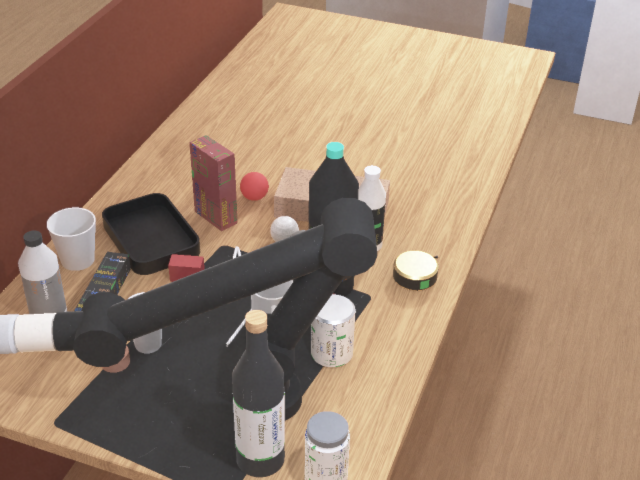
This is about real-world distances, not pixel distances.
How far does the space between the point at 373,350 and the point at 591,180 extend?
190.2cm

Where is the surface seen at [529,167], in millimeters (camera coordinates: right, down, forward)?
(733, -254, 3461)

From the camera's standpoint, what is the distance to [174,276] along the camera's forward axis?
187.2cm

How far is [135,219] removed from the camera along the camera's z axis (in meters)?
2.027

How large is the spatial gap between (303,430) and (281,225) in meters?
0.480

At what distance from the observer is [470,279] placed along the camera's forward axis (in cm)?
298.4

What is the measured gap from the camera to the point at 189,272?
1.862 meters

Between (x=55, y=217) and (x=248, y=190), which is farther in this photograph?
(x=248, y=190)

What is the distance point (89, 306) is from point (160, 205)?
57.5cm

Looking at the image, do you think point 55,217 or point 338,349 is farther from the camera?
point 55,217

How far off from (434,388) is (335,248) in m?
1.327

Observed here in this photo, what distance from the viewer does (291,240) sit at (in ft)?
4.709

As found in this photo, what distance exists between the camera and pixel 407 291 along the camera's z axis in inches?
73.68

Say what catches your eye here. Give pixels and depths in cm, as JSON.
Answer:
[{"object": "ball", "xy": [254, 186], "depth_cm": 204.9}, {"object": "box", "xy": [214, 182], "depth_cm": 194.2}]

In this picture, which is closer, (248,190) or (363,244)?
(363,244)

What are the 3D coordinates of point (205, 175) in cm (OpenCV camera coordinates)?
(-22.6, -12.8, 195.7)

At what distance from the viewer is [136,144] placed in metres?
2.338

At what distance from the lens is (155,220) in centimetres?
202.6
